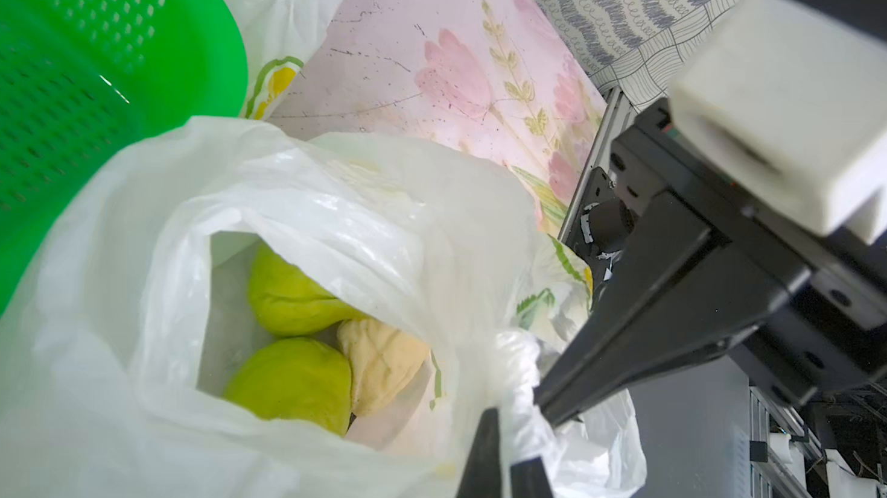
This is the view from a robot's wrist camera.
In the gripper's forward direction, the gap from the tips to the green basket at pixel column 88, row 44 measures 191 millimetres.
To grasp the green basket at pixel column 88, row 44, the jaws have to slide left.
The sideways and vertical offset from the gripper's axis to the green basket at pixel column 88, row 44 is 246 millimetres left and 58 millimetres up.
